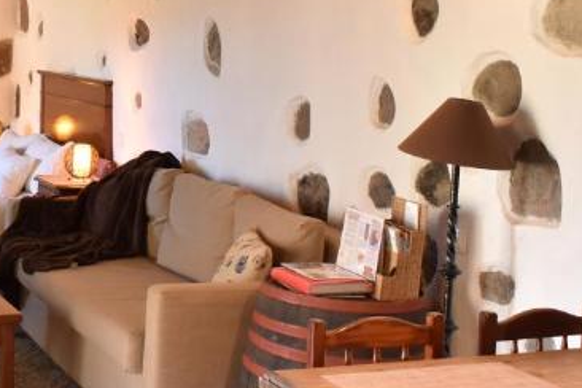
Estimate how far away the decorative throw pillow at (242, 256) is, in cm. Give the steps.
Edges: (218, 265), (273, 265)
True size ≈ 19.8 cm
Apparent size = 273 − 218 = 55 px
Focal length ≈ 1270 px
Depth = focal length × true size / apparent size = 1270 × 19.8 / 55 = 457.2 cm
